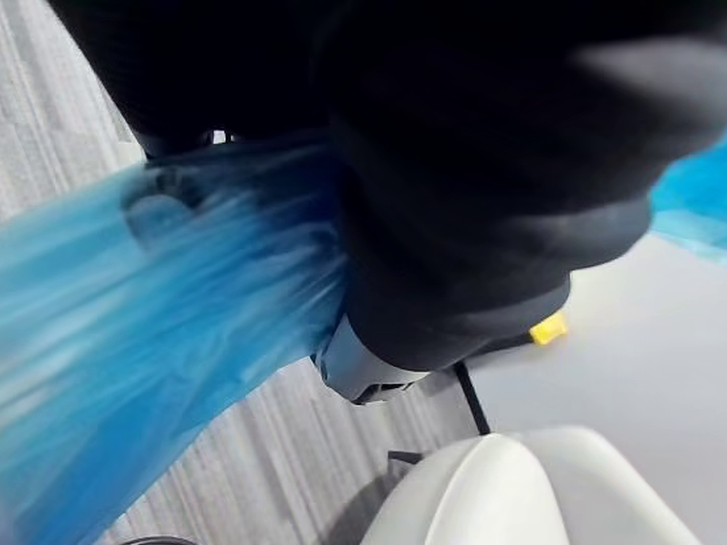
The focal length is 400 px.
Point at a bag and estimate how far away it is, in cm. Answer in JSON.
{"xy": [114, 379], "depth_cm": 8.0}
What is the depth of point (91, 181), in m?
0.68
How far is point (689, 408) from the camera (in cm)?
128.4
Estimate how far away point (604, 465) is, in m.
0.87
